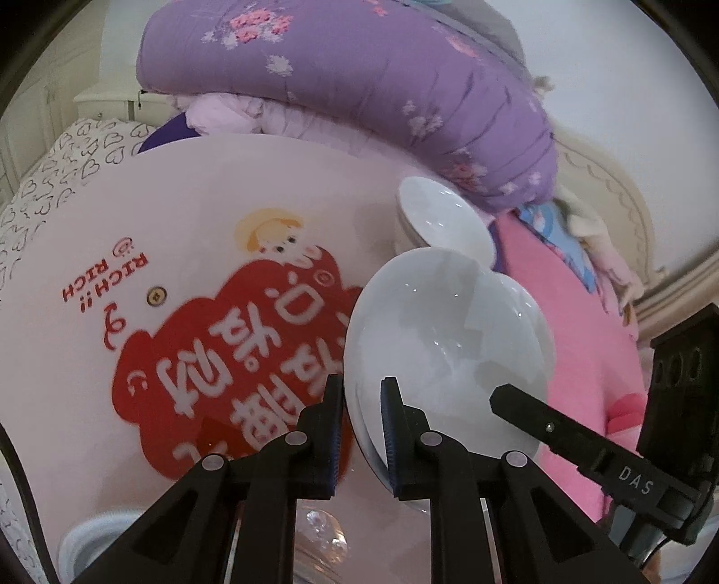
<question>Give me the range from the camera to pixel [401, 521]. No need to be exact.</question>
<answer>About 19 centimetres</answer>
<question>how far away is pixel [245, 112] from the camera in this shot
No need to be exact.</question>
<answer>About 50 centimetres</answer>
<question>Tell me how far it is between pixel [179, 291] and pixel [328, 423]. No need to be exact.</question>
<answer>About 19 centimetres</answer>
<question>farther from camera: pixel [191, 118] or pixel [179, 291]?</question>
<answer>Pixel [191, 118]</answer>
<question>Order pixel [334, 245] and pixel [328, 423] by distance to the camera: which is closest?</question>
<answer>Pixel [328, 423]</answer>
